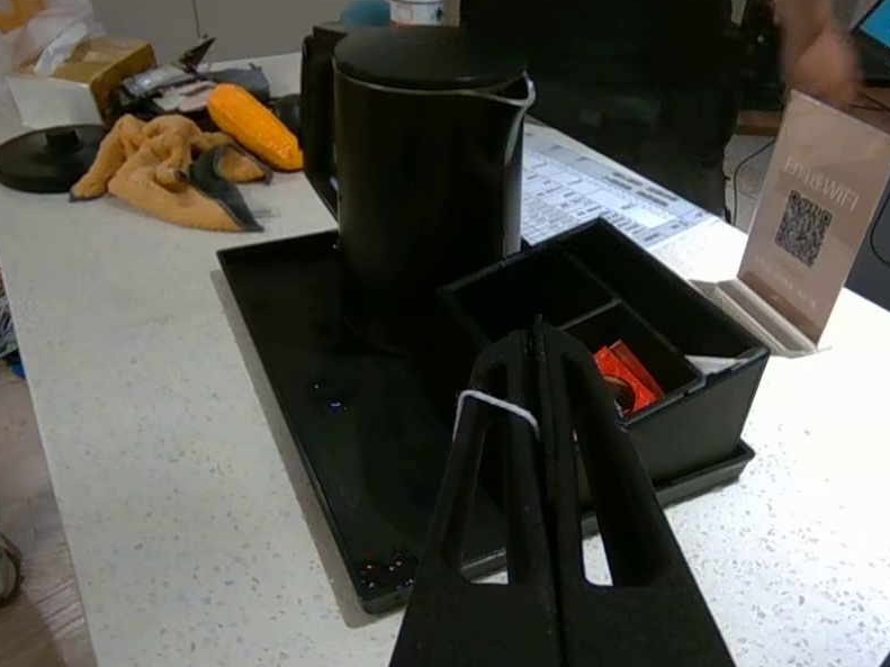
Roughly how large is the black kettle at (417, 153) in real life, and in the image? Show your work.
Real size ≈ 21.1 cm
Opposite edges: (417, 27), (417, 348)
Apparent size = 348 - 27 = 321 px
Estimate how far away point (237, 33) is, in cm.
180.6
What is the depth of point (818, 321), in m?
0.514
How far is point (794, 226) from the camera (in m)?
0.519
